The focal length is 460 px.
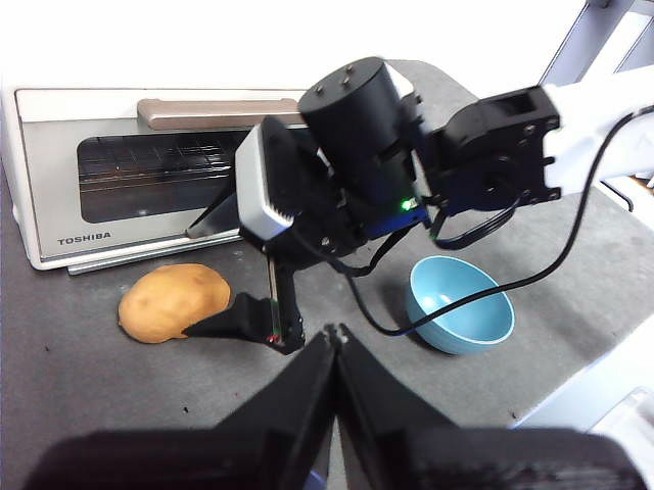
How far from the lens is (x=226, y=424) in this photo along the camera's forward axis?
0.080 metres

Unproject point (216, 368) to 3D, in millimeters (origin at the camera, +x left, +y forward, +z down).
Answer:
(106, 416, 110)

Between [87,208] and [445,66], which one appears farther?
[445,66]

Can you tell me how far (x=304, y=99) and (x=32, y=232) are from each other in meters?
0.258

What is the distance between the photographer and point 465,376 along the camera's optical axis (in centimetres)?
50.0

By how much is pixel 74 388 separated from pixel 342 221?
25.3cm

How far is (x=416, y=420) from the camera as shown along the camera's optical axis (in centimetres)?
8.0

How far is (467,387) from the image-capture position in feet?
1.606

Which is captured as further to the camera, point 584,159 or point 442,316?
point 442,316

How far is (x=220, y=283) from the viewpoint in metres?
0.422

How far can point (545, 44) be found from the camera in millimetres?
1548

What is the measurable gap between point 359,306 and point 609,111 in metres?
0.314

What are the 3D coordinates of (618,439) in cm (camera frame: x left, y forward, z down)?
(-30.6, 50.2, 21.0)

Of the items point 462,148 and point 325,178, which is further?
point 325,178

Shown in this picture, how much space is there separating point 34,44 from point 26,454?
0.287 m

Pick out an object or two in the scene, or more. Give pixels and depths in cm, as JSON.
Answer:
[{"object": "potato", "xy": [175, 300], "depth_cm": 39.1}, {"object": "bowl", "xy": [468, 325], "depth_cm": 52.6}, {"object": "oven", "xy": [52, 133], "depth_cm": 32.5}]

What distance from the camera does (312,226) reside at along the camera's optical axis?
29.8 cm

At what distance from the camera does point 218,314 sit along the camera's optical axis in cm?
33.9
